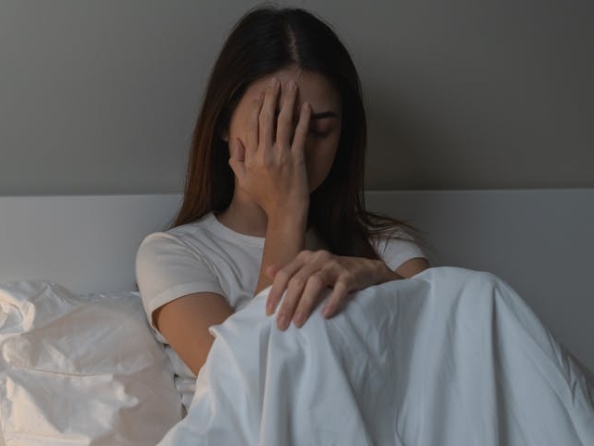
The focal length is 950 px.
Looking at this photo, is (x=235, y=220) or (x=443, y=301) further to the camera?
(x=235, y=220)

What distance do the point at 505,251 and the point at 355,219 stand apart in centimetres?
44

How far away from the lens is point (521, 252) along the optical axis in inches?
80.9

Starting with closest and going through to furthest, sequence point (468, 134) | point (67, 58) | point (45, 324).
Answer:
1. point (45, 324)
2. point (67, 58)
3. point (468, 134)

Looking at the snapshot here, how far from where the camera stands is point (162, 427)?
4.81 ft

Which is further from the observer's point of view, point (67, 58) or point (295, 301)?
point (67, 58)

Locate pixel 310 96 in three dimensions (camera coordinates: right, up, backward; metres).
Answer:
(0.02, 0.21, -1.54)

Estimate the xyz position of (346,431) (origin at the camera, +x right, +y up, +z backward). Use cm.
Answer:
(5, -23, -106)

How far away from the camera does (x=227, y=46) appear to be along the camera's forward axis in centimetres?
163

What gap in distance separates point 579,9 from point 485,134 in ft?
1.27

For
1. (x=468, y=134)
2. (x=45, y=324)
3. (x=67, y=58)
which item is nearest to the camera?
(x=45, y=324)

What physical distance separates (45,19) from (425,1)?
0.84 meters

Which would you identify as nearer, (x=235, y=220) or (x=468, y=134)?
(x=235, y=220)

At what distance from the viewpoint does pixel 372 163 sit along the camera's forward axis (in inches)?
81.4

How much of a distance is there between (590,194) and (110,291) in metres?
1.09

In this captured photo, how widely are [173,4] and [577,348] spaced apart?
3.72 feet

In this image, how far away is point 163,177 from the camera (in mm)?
1842

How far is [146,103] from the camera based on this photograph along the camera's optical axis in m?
1.82

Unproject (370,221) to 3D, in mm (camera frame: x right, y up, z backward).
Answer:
(138, 4, -1798)

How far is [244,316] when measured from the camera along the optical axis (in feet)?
3.81

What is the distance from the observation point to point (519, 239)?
6.74 ft

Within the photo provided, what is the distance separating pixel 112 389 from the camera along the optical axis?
4.72 feet

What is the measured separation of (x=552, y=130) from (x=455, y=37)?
13.2 inches
